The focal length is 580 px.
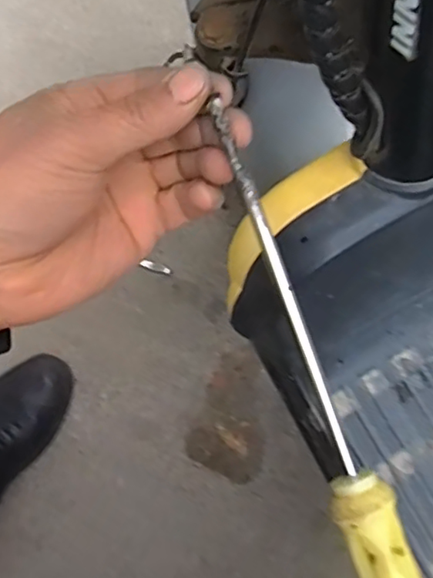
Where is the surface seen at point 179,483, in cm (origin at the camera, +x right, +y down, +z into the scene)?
(-4.3, 22.9, 72.2)

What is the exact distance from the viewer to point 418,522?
0.381 metres

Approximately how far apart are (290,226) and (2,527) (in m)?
0.590

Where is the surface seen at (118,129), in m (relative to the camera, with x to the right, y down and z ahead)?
(-0.037, -0.061, 0.220)

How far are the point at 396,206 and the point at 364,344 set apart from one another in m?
0.129

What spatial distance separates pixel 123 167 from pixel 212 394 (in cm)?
50.3

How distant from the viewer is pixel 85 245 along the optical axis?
253mm

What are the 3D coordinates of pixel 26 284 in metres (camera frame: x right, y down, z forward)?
(-0.076, -0.002, 0.241)

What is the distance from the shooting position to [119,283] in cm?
79.1

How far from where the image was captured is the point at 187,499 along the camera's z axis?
0.717 meters

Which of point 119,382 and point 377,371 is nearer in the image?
point 377,371

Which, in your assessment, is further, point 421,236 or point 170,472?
point 170,472

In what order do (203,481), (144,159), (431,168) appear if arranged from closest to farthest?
(144,159) < (431,168) < (203,481)

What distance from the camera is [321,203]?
32.1 cm

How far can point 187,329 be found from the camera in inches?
29.83

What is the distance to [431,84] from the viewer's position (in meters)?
0.248

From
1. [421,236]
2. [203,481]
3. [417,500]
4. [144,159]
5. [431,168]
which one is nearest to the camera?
[144,159]

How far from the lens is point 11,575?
71.7 centimetres

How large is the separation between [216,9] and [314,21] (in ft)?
0.413

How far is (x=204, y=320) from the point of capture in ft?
2.477

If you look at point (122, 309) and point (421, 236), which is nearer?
point (421, 236)

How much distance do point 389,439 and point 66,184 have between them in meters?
0.284

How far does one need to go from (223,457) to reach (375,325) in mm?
372
